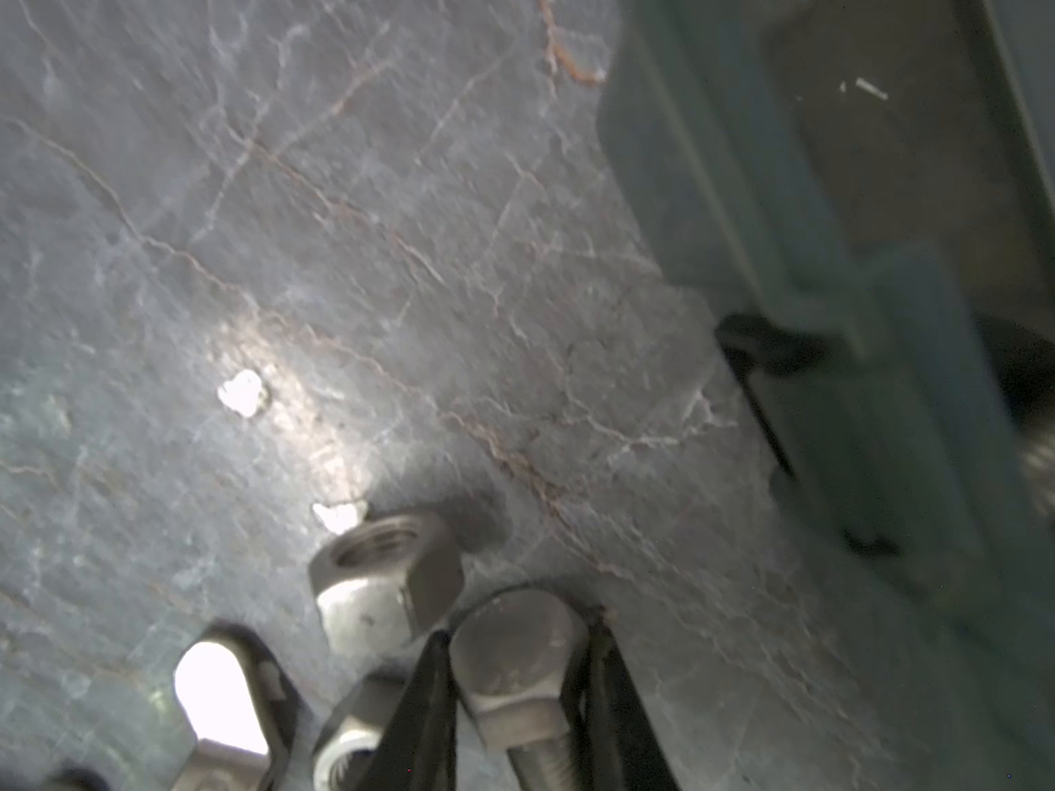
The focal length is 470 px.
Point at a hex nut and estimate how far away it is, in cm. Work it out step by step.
Position in the image: (387, 572)
Opposite edges: (316, 602), (461, 565)
Size in the image = sqrt((461 - 316)^2 + (602 - 565)^2) = 150 px
True size: about 2.4 cm
Depth = focal length * true size / size in the image = 470 * 2.4 / 150 = 7.5 cm
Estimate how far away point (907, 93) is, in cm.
7.7
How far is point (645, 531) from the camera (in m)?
0.095
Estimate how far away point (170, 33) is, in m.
0.078
